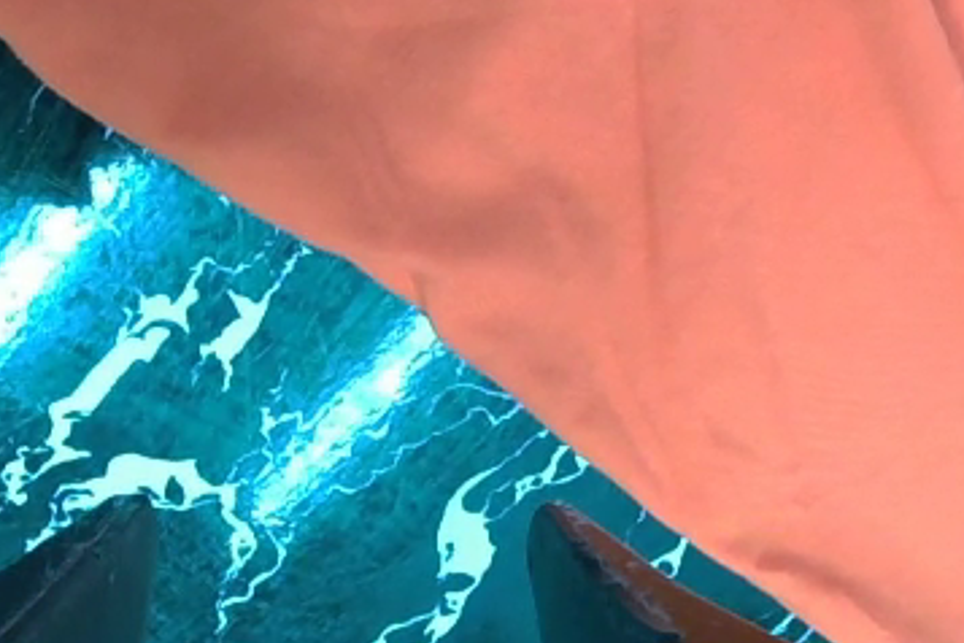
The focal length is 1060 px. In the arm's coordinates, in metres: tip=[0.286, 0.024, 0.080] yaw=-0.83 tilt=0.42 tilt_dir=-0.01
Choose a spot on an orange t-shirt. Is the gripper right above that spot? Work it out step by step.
Orange t-shirt: at (757, 82)
Where the gripper would land: (241, 301)
Error right in the picture: about 0.106 m
Error up in the picture: about 0.037 m
Picture right, in the arm's axes = (cos(yaw), sin(yaw)) = (cos(-0.83), sin(-0.83)) = (0.675, -0.738)
Picture up, in the arm's axes = (-sin(yaw), cos(yaw)) = (0.738, 0.675)
Move = error right * picture right + error up * picture up = 0.106 * (0.675, -0.738) + 0.037 * (0.738, 0.675) = (0.099, -0.053) m
Target = tip + move = (0.286, 0.024) + (0.099, -0.053) = (0.385, -0.029) m
Distance to move = sqrt(0.099^2 + (-0.053)^2) = 0.112 m
Lined up (within 0.02 m)? 0.112 >= 0.02, so no
